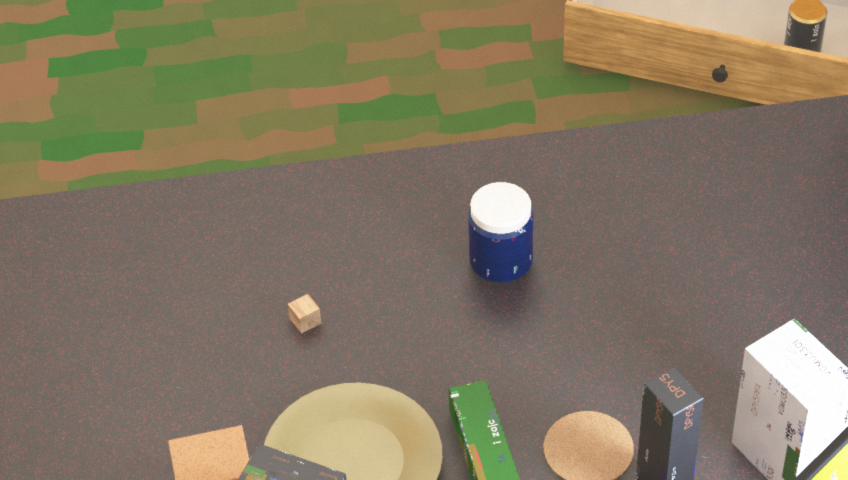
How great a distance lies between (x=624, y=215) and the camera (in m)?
2.405

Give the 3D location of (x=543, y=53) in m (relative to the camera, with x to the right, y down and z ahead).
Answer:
(0.215, -0.336, 3.606)

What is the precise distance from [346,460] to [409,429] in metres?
0.077

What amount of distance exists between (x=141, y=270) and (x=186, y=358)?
0.148 meters

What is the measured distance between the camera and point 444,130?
137.27 inches

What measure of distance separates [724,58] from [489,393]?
1410mm

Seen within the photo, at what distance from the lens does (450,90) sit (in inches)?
139.81

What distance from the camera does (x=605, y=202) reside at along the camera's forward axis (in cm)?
241.9

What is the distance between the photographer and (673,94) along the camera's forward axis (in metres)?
3.527

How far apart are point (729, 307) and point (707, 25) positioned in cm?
139.9

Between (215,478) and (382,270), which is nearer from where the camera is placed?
(215,478)

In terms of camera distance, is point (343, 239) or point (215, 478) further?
point (343, 239)

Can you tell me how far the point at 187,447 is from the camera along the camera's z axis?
81.95 inches

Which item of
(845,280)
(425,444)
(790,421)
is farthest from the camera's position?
(845,280)

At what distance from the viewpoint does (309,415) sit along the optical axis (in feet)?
7.253

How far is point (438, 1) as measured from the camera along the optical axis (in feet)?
12.159

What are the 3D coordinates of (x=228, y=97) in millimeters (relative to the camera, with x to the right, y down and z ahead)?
(-347, -253, 3557)
